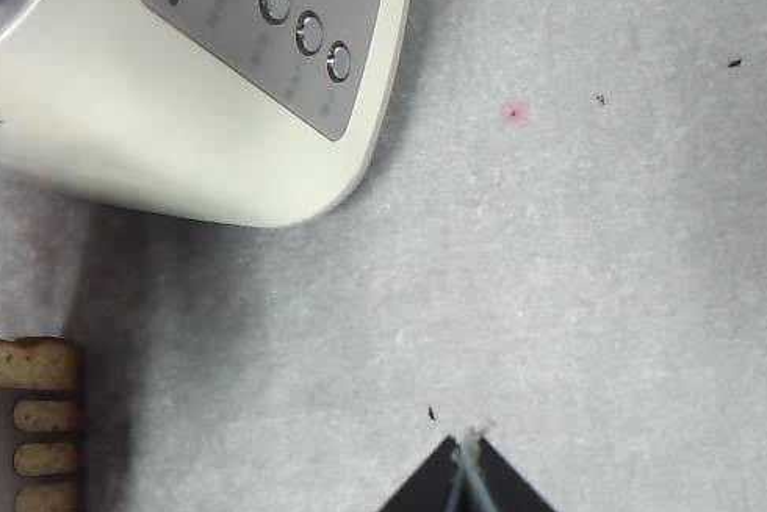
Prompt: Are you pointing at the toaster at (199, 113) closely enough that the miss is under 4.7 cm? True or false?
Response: false

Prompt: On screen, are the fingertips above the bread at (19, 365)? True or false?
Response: false

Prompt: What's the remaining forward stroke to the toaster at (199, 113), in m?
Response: 0.100 m

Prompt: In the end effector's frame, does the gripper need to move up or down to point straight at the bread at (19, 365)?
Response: down

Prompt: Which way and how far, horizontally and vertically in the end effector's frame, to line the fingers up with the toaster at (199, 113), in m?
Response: 0.081 m left and 0.052 m up

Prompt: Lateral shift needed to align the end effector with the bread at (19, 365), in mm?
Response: 195 mm left

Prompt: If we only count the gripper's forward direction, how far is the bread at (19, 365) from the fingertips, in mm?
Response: 160 mm

